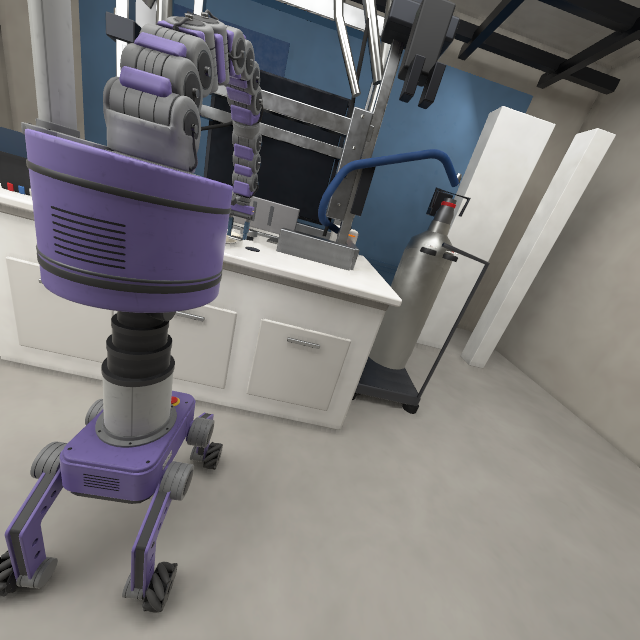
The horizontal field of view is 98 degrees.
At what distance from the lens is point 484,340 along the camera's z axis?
2.817 m

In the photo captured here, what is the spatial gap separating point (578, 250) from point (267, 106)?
331.7cm

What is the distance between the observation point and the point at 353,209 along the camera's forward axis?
1.448 m

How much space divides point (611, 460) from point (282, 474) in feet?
7.918

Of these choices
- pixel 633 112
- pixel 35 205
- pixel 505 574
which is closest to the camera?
pixel 35 205

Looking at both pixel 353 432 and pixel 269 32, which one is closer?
pixel 353 432

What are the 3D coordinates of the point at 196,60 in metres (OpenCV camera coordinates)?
(-0.243, -0.511, 0.548)

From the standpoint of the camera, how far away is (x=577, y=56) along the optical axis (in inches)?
97.29

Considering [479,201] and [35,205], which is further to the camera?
[479,201]

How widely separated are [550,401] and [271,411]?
8.924 ft

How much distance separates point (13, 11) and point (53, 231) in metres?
4.647

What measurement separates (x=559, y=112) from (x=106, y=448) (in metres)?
4.862

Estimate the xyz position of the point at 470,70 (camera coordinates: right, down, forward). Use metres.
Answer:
(1.624, -2.692, 3.003)

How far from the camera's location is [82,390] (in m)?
1.345

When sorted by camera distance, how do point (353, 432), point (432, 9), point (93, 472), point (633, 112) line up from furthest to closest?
point (633, 112)
point (353, 432)
point (432, 9)
point (93, 472)

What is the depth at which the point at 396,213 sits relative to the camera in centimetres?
334.3

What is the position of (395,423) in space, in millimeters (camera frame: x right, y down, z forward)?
(472, 647, 1740)

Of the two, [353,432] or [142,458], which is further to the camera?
[353,432]

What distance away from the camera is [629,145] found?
262.3cm

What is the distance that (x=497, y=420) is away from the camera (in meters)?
2.087

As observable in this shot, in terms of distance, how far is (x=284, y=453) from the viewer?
132.1cm

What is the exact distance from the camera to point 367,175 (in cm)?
138.9

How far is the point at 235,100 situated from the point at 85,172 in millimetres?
653
